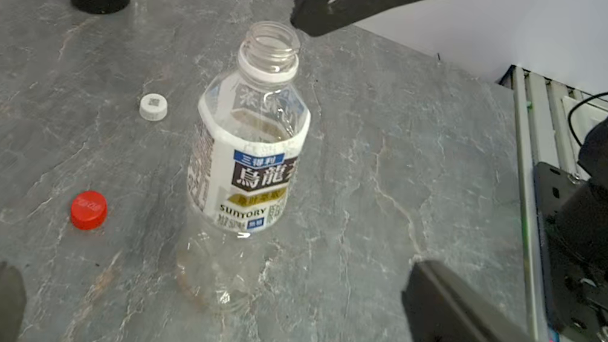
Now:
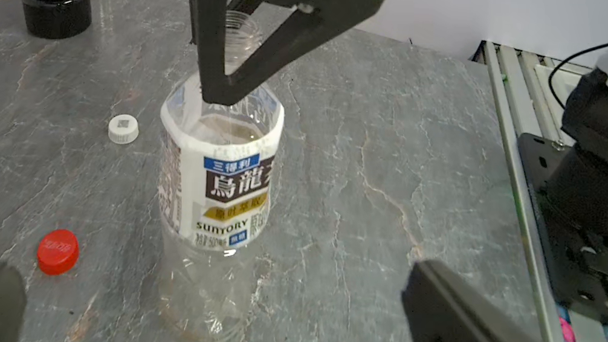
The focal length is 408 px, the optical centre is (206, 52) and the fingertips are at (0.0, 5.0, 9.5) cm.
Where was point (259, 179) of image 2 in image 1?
[281, 175]
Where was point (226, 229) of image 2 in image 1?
[246, 214]
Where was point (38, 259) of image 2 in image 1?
[71, 214]
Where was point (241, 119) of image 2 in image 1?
[269, 117]
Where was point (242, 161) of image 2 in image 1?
[268, 158]
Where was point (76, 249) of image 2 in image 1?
[105, 210]
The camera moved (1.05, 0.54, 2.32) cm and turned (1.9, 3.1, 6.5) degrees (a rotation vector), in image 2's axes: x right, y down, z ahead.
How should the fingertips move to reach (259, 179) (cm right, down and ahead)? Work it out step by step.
In image 1: (281, 175)
Lens distortion: small, but non-square pixels can throw off triangulation
Depth ~ 19.7 cm
Right of the camera ~ 2.5 cm
Down from the camera ~ 5.8 cm
Offset = (right, down, depth) - fingertips = (2.5, 5.8, 19.7) - (0.0, 5.0, 9.5) = (2.5, 0.8, 10.2) cm
Between the fingers? no
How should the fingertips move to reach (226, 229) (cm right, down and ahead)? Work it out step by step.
In image 1: (246, 214)
Lens distortion: small, but non-square pixels can throw off triangulation
Depth ~ 20.8 cm
Right of the camera ~ 1.0 cm
Down from the camera ~ 8.5 cm
Offset = (right, down, depth) - fingertips = (1.0, 8.5, 20.8) - (0.0, 5.0, 9.5) = (1.0, 3.5, 11.3) cm
Between the fingers? no
